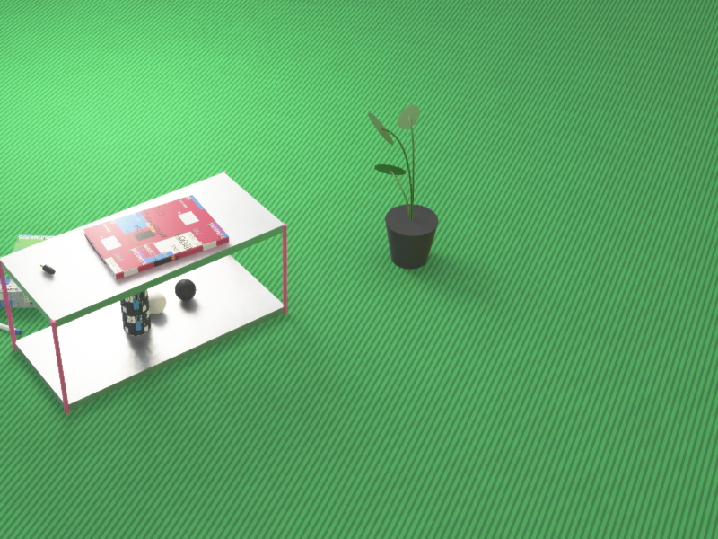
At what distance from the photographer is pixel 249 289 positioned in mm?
2600

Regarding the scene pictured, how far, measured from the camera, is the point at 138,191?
2.880 m

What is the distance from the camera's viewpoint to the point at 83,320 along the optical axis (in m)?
2.514

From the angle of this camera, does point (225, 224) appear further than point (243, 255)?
No

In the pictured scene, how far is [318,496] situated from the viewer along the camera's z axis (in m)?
2.206

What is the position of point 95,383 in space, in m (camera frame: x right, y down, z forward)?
(-0.479, 0.207, 2.380)

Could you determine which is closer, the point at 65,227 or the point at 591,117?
the point at 65,227

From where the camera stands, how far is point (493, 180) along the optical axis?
295.4cm

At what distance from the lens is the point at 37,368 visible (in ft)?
7.891

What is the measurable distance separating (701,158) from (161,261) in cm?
137.6

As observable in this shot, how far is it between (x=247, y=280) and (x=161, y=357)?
10.80 inches

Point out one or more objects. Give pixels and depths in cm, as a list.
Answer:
- ball [156,302]: 250.7 cm

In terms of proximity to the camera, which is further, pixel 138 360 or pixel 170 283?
pixel 170 283

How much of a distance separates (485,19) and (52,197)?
1.338 meters

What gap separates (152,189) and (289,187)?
0.303 m

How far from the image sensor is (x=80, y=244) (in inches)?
93.50

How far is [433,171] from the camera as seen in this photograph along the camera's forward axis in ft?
9.761

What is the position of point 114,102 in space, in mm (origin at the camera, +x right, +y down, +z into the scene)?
(-592, -403, 3166)
